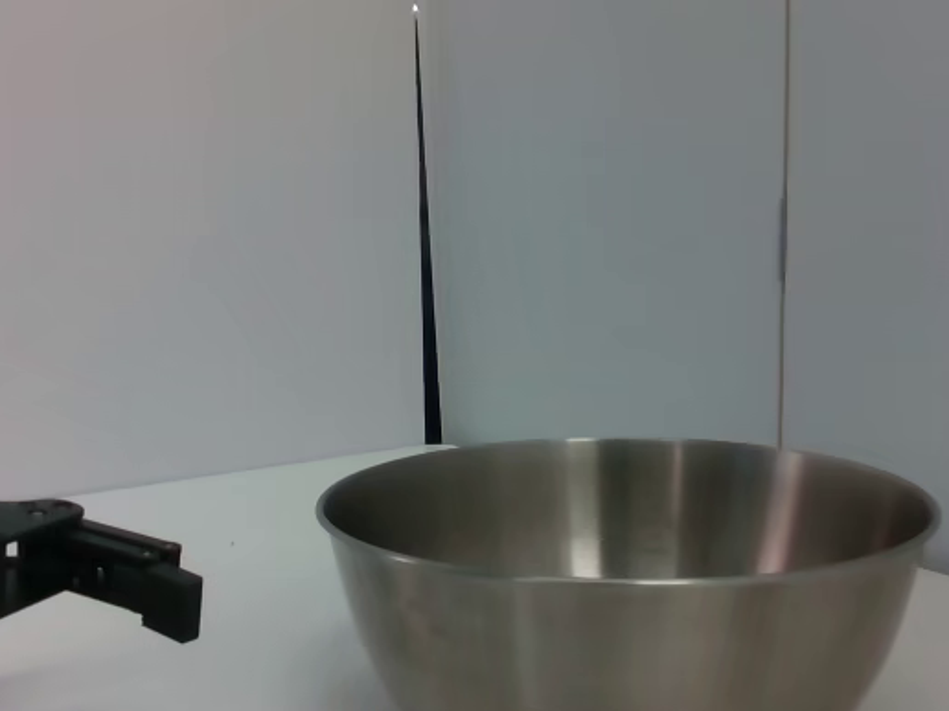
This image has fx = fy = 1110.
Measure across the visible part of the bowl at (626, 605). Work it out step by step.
Actual size: about 17.6 cm
Opposite edges: (355, 619), (902, 619)
Size in pixels = 902 - 355 = 547 px
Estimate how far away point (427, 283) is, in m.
0.998
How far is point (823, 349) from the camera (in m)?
0.642
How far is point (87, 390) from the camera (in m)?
0.832
